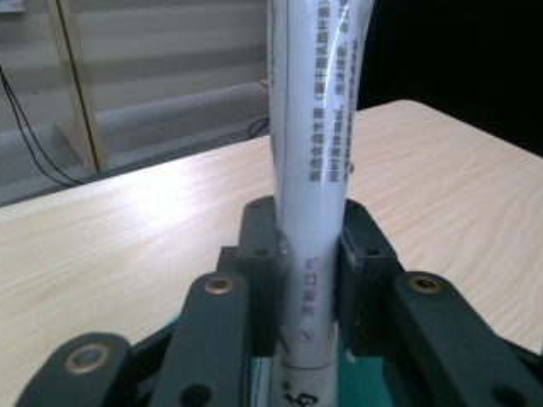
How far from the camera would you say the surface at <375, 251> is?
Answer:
7.9 cm
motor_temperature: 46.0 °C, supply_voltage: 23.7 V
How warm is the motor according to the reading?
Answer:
46.0 °C
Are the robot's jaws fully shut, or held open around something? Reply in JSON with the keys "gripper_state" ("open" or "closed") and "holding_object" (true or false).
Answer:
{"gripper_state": "closed", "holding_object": true}
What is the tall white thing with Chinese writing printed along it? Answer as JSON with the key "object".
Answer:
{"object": "tube"}
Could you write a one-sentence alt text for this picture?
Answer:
A dark robotic gripper grips a white tube with Chinese text in front of a light wood tabletop.
